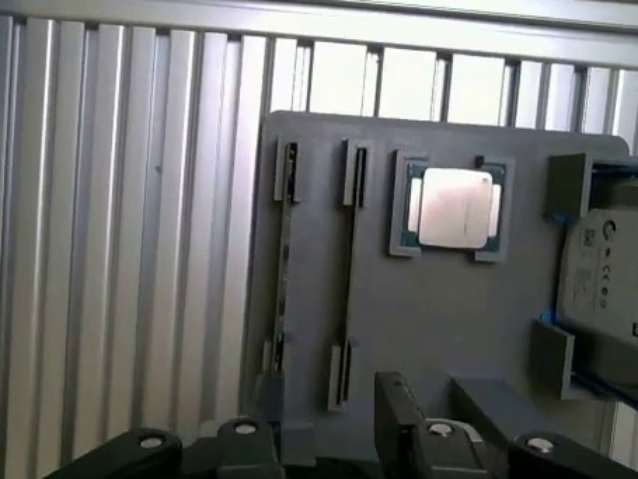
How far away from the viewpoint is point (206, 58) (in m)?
0.305

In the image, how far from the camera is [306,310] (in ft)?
1.025

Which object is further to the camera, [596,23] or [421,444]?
[596,23]

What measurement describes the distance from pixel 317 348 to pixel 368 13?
19.2 cm

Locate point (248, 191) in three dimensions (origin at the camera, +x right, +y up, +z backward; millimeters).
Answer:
(-40, 28, -312)

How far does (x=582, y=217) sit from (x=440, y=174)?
0.238 feet

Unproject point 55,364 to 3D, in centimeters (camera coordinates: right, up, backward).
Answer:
(-15.3, -7.3, -31.1)

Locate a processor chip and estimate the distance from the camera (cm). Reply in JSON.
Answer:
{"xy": [453, 207], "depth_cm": 30.1}

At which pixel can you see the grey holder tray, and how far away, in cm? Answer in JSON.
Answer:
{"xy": [440, 320], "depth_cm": 31.9}

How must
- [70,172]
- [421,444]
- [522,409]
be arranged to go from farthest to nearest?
[70,172], [522,409], [421,444]

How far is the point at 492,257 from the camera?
0.308 m

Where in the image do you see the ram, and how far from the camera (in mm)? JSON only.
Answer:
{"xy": [282, 293], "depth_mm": 306}

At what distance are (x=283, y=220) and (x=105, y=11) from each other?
0.513 feet

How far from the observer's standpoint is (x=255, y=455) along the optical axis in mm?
98

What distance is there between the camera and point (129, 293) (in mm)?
312

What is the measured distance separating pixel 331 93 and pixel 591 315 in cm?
18.0

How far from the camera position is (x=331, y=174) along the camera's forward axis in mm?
308

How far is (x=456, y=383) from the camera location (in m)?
0.317

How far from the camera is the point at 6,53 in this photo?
0.972ft

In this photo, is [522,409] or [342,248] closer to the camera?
[522,409]
